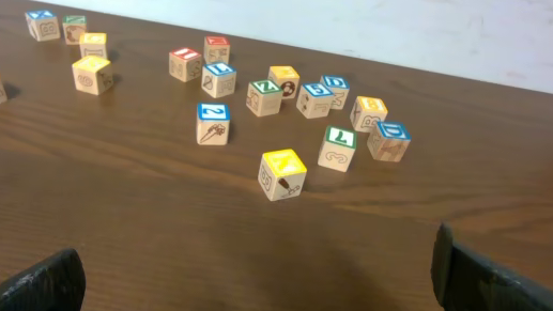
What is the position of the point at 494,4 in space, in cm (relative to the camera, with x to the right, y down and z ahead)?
(32.6, -22.6, 53.5)

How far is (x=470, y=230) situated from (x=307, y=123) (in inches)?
7.65

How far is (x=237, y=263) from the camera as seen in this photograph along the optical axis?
251 millimetres

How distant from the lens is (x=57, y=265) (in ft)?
0.259

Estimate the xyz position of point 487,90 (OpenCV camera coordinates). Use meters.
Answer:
(0.343, -0.107, 0.585)

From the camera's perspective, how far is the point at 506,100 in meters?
0.564

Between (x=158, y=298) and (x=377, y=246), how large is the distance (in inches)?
6.81

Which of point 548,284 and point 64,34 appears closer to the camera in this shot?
point 548,284

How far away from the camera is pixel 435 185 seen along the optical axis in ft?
1.198

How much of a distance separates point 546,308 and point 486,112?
0.531m

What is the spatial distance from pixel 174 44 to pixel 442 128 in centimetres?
39.3

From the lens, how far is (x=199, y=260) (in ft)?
0.808

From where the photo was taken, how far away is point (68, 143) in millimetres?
309

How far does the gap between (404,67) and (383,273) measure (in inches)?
16.82

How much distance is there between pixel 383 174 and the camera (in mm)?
361

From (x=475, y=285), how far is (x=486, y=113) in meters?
0.514

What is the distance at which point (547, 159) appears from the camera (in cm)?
44.5

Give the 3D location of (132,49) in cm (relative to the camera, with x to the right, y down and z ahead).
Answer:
(-20.5, -15.0, 47.6)

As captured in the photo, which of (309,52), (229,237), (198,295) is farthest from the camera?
(309,52)

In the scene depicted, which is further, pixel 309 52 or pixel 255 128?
pixel 309 52

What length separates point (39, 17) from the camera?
432 millimetres

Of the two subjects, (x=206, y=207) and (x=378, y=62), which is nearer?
(x=206, y=207)

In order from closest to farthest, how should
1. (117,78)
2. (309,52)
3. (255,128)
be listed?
(255,128) → (117,78) → (309,52)
